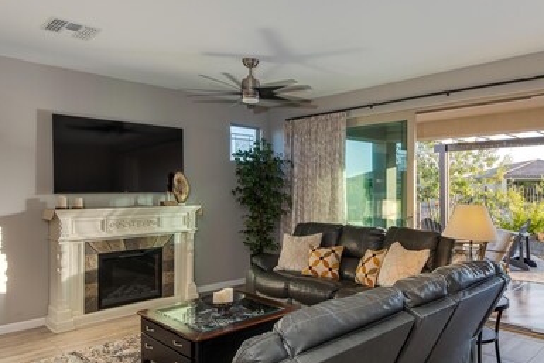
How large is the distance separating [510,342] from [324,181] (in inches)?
117

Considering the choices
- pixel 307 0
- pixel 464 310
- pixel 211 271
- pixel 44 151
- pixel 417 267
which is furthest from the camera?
pixel 211 271

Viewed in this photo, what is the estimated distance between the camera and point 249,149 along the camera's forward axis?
633 centimetres

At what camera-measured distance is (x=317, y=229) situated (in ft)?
16.5

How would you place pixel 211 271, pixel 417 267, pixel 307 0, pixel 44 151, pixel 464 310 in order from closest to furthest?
pixel 464 310
pixel 307 0
pixel 417 267
pixel 44 151
pixel 211 271

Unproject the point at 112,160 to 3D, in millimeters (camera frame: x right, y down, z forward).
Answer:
(-1814, -239, 5131)

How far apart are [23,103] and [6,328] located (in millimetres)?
2270

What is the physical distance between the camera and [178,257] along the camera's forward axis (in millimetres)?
5383

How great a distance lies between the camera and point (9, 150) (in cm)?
457

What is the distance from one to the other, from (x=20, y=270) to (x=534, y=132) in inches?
265

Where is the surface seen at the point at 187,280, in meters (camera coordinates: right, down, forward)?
(-1.04, 1.26, 5.38)

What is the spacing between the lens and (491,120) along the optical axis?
5.86 metres

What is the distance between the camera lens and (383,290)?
68.5 inches

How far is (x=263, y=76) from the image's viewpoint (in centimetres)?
487

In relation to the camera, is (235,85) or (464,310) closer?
(464,310)

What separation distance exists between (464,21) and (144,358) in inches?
145

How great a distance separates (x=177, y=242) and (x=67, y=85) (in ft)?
7.02

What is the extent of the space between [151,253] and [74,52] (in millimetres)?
2338

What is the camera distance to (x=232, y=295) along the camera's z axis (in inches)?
144

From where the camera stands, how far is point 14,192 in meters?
4.59

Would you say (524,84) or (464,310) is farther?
(524,84)

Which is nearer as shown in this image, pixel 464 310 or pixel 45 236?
pixel 464 310

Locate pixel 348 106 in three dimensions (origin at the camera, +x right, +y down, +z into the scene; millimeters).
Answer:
(1053, -1010, 5477)
